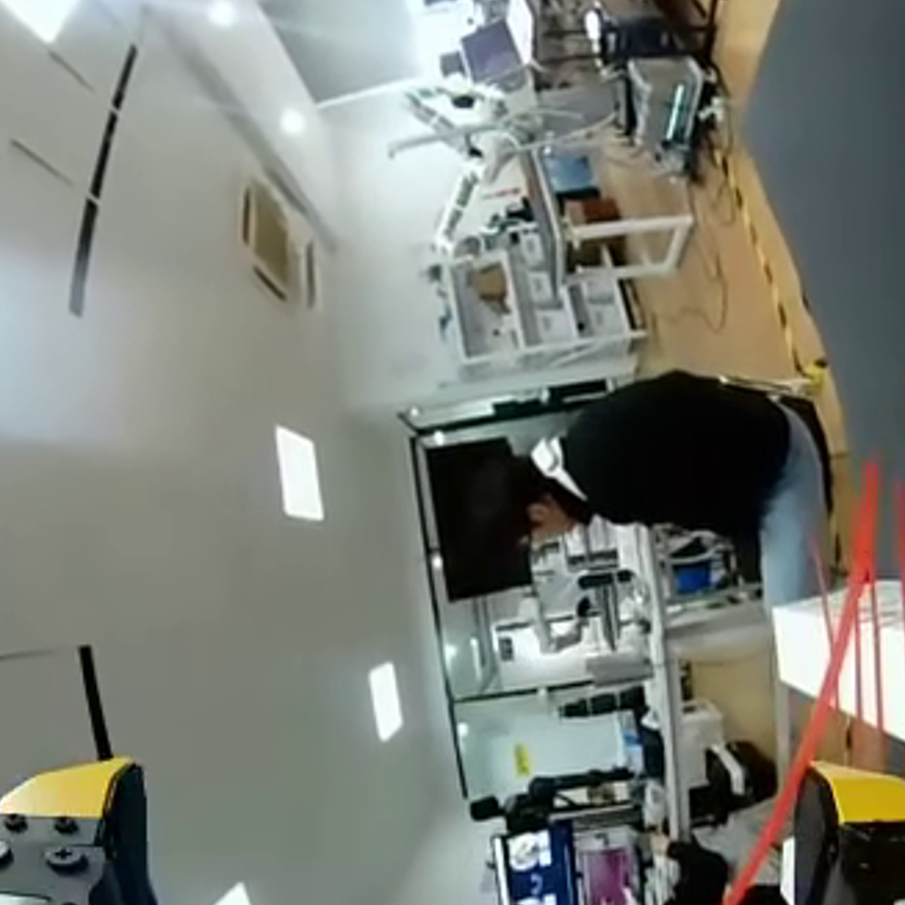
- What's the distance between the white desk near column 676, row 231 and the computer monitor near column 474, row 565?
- approximately 2043 mm
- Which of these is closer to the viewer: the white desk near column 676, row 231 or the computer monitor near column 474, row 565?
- the computer monitor
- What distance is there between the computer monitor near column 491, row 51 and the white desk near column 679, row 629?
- approximately 2248 mm
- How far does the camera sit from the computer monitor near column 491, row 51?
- approximately 1707 mm
